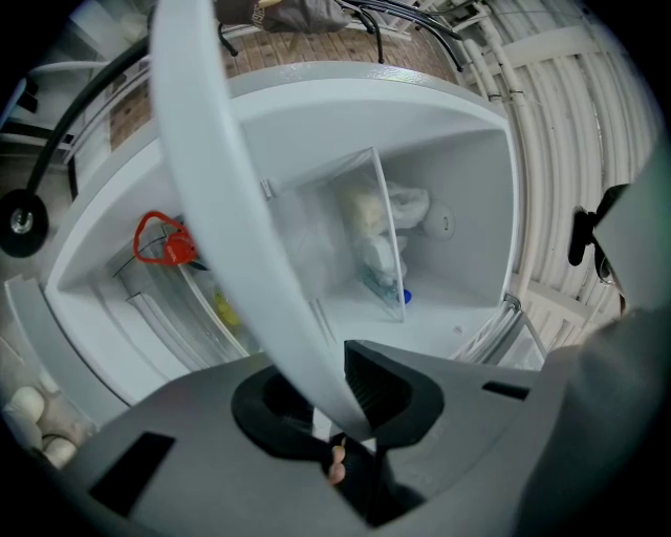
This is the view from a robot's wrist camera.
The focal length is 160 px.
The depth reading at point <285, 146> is 0.151 m.
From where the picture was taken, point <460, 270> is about 0.385 m away.
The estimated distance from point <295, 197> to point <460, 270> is 0.545 m.
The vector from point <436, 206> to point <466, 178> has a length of 0.112 m.
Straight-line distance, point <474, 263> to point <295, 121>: 0.476 m.
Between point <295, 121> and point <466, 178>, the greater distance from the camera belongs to point <466, 178>.
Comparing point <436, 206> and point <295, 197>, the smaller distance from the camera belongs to point <436, 206>.
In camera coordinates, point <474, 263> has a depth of 0.339 m.
